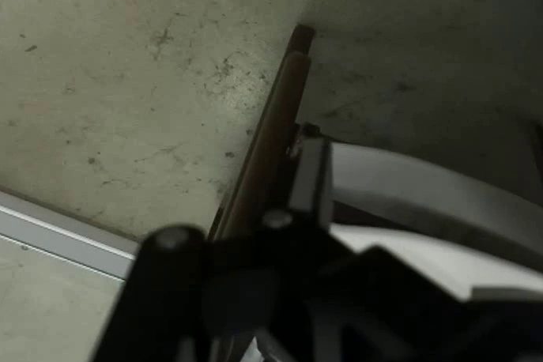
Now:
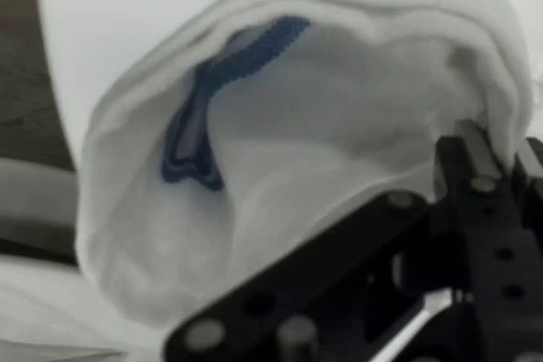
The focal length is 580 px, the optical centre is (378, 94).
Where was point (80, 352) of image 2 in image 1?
hidden
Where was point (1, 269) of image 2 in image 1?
[418, 246]
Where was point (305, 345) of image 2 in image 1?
on the gripper
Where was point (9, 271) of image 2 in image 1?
[423, 248]
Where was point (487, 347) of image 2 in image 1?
on the gripper
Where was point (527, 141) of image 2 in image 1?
on the gripper
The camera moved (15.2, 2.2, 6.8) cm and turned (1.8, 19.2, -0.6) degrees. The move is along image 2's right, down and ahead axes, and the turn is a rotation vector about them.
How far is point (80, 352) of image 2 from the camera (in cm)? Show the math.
Same point in image 1: hidden, so can't triangulate
Depth ≈ 51.4 cm
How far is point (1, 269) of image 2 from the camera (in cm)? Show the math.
Same point in image 1: (418, 246)
Lens distortion: small
Corrected for the turn = (418, 246) rotated by (-1.8, -19.2, 0.6) degrees = (217, 271)
Shift in x = 217 − 1 = 216 px
Pixels from centre = 217 − 378 = -161 px
Depth = (focal length × move right − pixels from centre × move ahead) ÷ shift = (580 × 15.2 − (-161) × 6.8) ÷ 216 = (8816 − (-1094.8)) ÷ 216 = 9910.8 ÷ 216 = 45.9 cm
